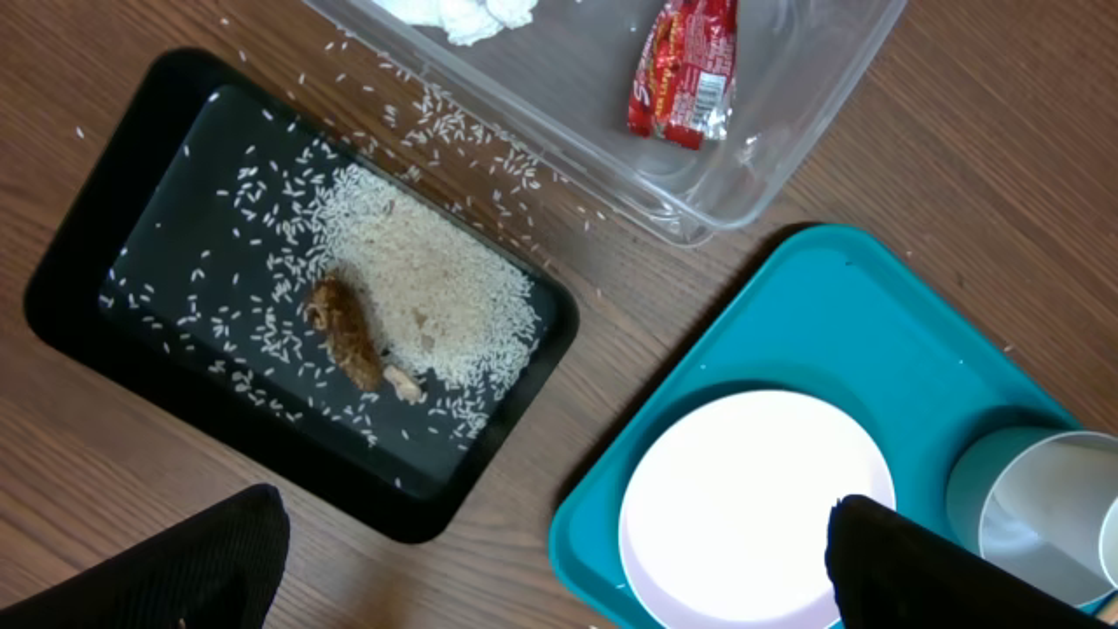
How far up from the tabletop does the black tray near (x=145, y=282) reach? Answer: around 0.9 in
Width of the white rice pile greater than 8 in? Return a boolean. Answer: false
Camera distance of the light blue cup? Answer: around 15.5 in
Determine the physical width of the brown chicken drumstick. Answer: around 1.1 in
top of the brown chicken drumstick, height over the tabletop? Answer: around 1.1 in
